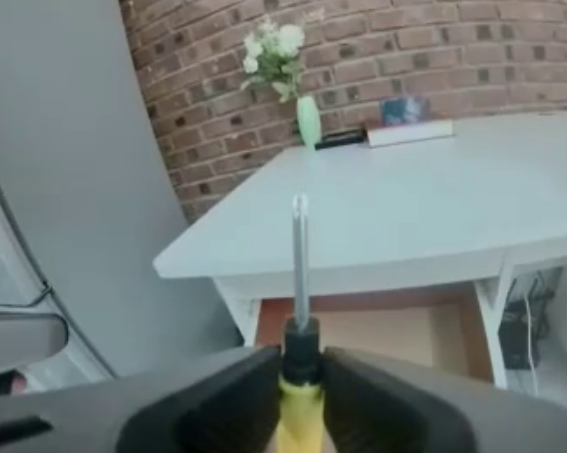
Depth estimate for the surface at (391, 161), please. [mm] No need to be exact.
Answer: Roughly 373 mm from the viewpoint.
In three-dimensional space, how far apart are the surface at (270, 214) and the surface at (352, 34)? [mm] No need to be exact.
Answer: It comes to 591 mm.
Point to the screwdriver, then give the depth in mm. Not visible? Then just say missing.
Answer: (300, 436), 99 mm
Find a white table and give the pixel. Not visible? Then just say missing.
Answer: (497, 205)
